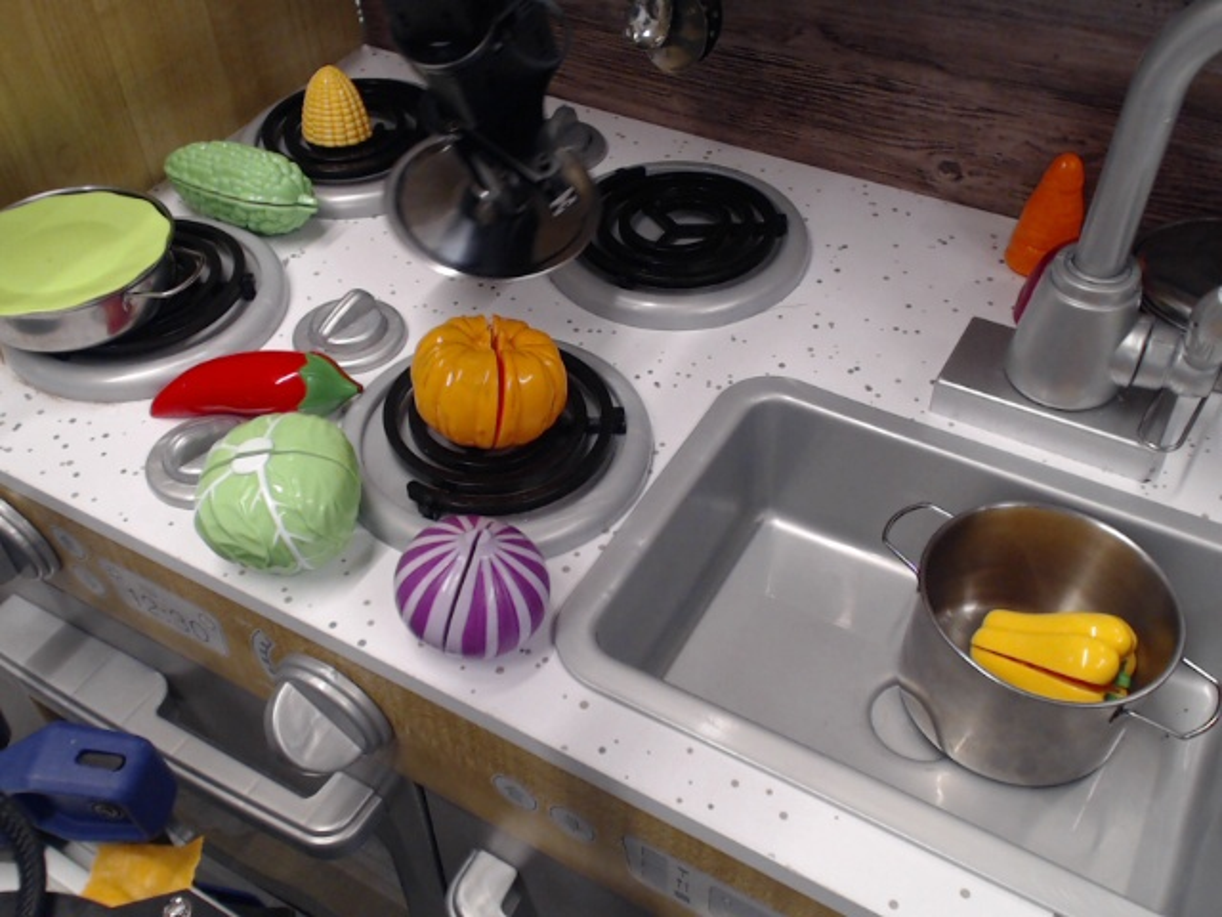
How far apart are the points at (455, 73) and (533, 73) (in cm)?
4.3
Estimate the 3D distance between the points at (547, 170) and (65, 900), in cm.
30.2
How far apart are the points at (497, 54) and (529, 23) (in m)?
0.02
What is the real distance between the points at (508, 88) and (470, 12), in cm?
4.9
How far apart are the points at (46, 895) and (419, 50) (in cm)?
30.1
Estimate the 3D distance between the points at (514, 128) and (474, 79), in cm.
2.7
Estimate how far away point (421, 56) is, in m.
0.42
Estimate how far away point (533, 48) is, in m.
0.45
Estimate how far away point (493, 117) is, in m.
0.46
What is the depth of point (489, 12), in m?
0.42
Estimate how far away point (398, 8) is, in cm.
40.7
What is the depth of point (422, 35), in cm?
42.0
